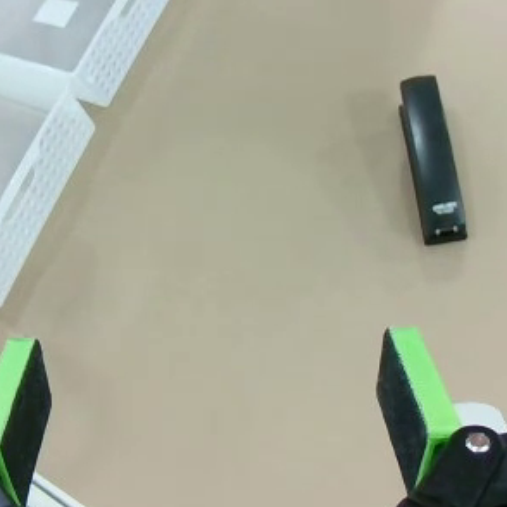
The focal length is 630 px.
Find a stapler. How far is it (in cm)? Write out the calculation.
Pixel: (431, 161)
Endpoints: (415, 76), (447, 242)
Size in pixels = sqrt((447 - 415)^2 + (242 - 76)^2) = 169 px
Real size: about 12.2 cm
Distance from the camera = focal length * real size / size in pixels = 630 * 12.2 / 169 = 45.5 cm
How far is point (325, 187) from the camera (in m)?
0.489
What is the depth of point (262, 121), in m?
0.530
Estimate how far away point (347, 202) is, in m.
0.477
